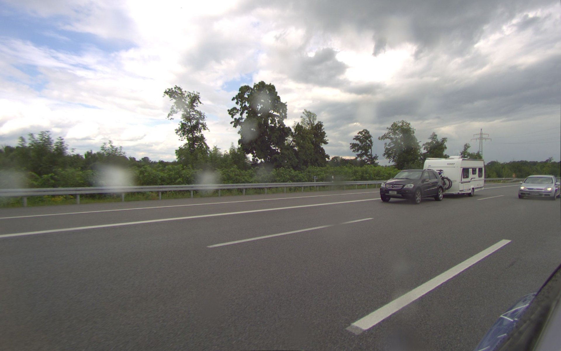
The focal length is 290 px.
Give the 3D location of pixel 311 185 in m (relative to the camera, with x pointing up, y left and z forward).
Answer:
(-1.28, -3.45, 28.34)

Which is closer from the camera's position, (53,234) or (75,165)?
(53,234)

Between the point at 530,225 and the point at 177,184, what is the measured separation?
1804 centimetres

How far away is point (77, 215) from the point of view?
1006cm

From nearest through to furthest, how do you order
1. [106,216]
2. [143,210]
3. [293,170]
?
[106,216], [143,210], [293,170]

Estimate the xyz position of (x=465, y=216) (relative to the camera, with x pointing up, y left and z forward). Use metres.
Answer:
(-1.46, -6.39, 9.82)

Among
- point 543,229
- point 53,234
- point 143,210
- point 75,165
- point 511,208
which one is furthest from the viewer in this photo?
point 75,165

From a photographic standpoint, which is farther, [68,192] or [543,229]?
[68,192]

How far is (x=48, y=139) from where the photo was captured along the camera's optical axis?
1794 centimetres

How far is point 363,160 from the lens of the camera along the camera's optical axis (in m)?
60.2

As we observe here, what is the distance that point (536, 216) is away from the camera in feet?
33.2

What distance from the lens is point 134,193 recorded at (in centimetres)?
1881

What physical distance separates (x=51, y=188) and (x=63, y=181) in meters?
0.72

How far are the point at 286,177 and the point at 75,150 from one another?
16.7 metres

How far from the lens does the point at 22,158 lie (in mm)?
16841

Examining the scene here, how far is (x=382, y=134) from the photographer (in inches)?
2736

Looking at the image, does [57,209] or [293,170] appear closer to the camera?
[57,209]

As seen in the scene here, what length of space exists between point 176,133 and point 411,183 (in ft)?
84.8

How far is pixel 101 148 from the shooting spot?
21.2 metres

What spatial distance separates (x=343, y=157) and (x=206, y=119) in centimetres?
3534

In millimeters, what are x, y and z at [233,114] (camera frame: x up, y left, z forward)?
(5912, 4597, 31117)

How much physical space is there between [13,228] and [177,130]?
1019 inches

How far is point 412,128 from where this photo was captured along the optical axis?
64.7m
